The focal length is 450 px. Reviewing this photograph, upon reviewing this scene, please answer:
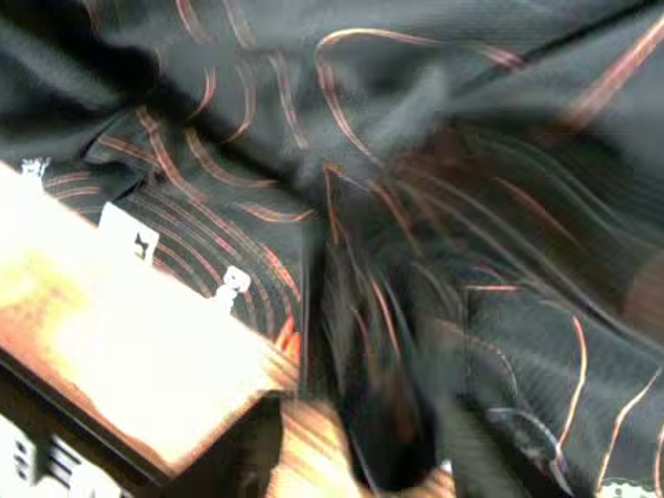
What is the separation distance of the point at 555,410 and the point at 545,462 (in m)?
0.02

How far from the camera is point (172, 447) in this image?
252 mm

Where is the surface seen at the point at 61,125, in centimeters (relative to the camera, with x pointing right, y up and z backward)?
(-9.0, 4.1, -15.5)

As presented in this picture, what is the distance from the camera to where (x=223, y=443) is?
0.07 metres

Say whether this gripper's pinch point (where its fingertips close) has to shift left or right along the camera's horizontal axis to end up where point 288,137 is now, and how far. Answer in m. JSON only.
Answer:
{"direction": "left", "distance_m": 0.020}

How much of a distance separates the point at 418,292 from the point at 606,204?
0.05m

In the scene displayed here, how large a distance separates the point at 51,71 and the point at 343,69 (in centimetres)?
9.3

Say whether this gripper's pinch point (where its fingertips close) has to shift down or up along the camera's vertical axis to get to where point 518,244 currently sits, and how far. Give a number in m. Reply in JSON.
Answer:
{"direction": "up", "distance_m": 0.036}

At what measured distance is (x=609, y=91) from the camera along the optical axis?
9.6cm

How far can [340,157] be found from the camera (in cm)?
13.1

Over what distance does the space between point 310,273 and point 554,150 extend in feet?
0.27

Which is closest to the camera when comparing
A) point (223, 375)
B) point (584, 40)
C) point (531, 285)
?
point (584, 40)

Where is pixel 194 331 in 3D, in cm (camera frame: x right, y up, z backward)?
(-5.9, -3.5, -19.8)

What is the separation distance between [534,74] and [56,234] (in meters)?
0.21

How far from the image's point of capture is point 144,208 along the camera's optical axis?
0.18 m

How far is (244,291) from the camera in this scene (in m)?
0.17

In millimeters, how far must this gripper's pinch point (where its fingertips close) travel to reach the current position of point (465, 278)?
49

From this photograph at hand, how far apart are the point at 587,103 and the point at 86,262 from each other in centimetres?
20.8

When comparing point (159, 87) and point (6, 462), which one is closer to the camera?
point (159, 87)

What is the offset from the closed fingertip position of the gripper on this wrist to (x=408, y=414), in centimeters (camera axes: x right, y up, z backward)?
(1.9, -2.1, -5.5)

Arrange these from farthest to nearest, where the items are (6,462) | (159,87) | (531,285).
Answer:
(6,462) → (159,87) → (531,285)

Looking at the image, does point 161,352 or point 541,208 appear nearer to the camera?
point 541,208

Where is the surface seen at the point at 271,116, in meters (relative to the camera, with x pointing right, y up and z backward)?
(-0.018, 0.040, -0.137)

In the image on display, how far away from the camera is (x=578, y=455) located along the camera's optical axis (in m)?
0.13

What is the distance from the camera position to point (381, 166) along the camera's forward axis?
0.12 meters

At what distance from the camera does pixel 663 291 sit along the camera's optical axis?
0.10 metres

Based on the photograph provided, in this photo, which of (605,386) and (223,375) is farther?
(223,375)
